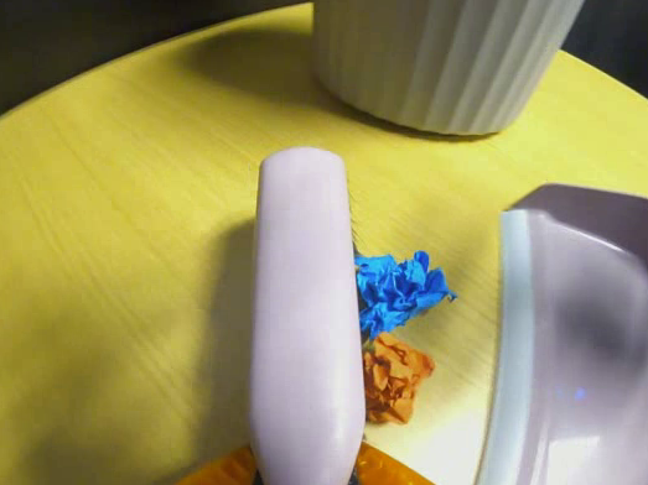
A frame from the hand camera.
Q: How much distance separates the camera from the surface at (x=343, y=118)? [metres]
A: About 0.253 m from the camera.
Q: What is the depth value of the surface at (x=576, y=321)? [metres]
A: Its depth is about 0.172 m.
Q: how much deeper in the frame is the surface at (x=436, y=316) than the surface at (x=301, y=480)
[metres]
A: It's 0.083 m deeper.
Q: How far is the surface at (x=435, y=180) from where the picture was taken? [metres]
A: I'd say 0.223 m.
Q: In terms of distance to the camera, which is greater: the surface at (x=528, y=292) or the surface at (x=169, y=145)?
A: The surface at (x=169, y=145) lies farther out.
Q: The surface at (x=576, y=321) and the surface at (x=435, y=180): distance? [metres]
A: Best guess: 0.120 m.
